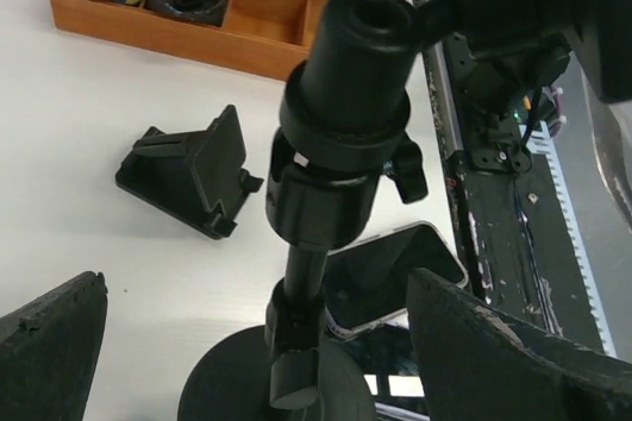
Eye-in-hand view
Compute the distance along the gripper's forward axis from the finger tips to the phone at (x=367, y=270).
Approximately 17.7 cm

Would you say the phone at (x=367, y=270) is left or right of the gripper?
Right

